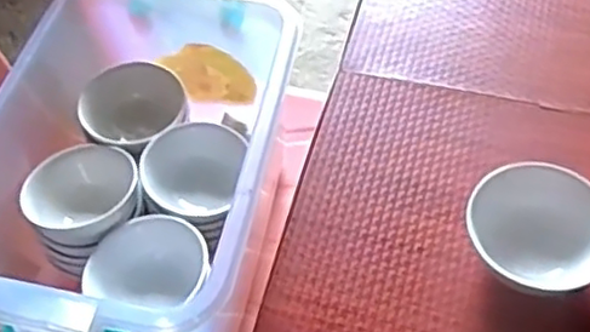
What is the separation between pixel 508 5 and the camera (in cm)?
71.8

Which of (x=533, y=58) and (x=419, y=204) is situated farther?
(x=533, y=58)

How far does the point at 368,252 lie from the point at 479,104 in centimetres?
16.9

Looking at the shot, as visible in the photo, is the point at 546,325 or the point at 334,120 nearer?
the point at 546,325

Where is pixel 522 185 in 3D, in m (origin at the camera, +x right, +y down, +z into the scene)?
(0.160, 0.013, 0.556)

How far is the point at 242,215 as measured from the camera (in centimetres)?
53.6

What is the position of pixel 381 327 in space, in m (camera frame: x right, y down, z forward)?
(0.060, 0.113, 0.557)

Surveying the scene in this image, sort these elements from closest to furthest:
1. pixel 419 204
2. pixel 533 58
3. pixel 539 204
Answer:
pixel 539 204 < pixel 419 204 < pixel 533 58

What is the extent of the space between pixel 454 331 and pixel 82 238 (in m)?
0.29

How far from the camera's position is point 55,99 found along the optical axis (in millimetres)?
717

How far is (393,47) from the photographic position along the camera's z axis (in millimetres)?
696

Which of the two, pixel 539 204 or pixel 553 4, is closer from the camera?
pixel 539 204

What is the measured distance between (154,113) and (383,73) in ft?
0.69

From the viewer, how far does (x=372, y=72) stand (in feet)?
2.24

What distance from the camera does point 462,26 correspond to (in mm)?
705

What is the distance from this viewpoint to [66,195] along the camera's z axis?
0.65m

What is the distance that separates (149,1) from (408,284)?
1.137 feet

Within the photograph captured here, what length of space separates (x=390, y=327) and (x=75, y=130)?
35.8 cm

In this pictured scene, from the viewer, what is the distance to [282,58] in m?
0.63

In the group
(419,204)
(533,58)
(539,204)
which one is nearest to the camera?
(539,204)

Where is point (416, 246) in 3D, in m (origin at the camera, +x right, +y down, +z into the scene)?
(0.091, 0.060, 0.591)

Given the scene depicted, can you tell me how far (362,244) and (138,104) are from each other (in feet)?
0.81

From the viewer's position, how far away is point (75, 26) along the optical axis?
70.6 cm
